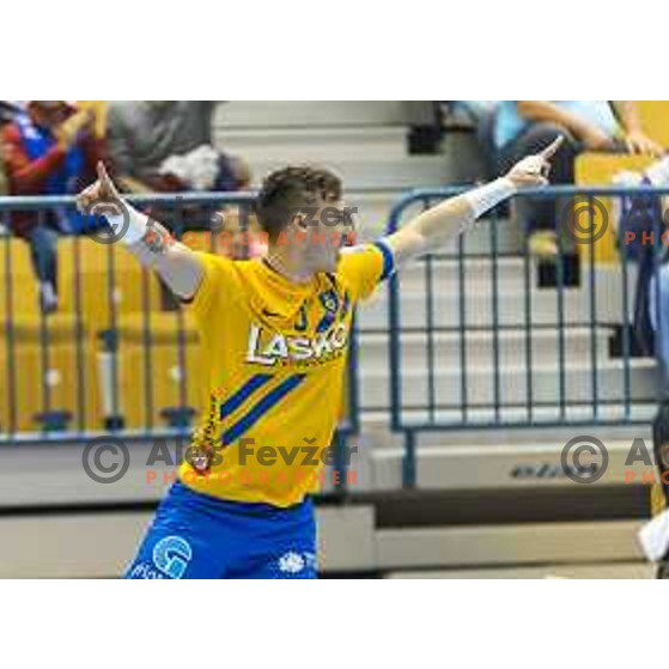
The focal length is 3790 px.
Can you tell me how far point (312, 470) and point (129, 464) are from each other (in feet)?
14.7

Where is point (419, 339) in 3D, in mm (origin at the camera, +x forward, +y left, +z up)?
(14757, -331, -19)

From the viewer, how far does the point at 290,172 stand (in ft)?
29.5

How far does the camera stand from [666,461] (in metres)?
13.0

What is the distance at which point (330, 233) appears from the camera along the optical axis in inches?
351

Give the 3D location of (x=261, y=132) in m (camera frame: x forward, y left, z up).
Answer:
(17.24, 0.33, 0.92)

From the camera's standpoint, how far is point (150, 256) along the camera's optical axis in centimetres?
864

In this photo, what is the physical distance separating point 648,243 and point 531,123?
139 centimetres

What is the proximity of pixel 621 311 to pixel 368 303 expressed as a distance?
40.6 inches

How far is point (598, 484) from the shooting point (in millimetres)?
14131

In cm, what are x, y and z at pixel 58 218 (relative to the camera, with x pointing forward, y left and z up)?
(1458, 106, 45)

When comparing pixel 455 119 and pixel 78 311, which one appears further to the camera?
pixel 455 119

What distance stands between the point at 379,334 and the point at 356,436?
1.14m

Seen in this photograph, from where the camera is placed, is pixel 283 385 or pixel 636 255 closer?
pixel 283 385

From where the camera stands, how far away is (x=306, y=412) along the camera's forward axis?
915cm

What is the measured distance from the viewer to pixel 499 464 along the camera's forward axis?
45.8ft

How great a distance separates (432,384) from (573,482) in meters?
0.64

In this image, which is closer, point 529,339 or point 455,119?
point 529,339

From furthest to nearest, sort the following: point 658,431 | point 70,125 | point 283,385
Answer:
point 70,125
point 658,431
point 283,385

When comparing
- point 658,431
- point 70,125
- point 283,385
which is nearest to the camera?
point 283,385

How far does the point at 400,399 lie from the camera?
1409 cm

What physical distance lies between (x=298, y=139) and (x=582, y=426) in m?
3.50

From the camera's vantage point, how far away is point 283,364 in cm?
902
